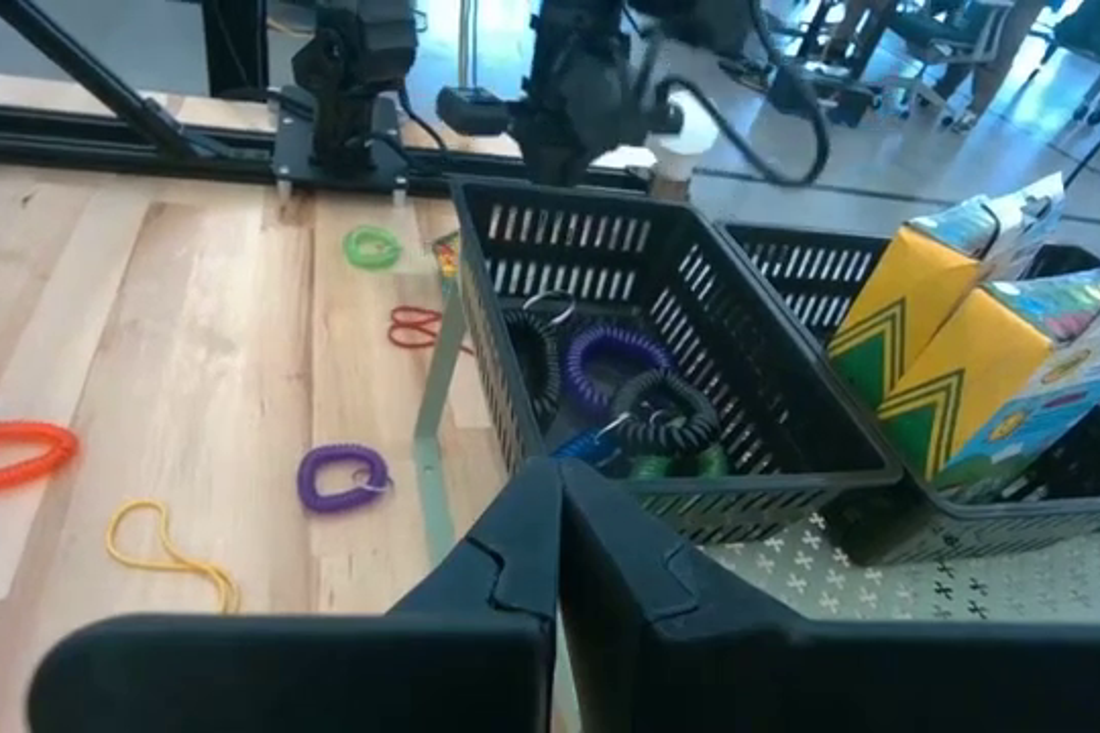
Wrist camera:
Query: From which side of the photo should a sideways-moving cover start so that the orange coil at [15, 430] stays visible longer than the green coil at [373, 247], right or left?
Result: right
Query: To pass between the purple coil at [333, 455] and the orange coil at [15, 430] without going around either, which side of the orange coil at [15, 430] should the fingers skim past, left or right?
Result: right
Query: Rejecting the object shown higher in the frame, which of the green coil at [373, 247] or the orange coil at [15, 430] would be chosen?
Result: the orange coil
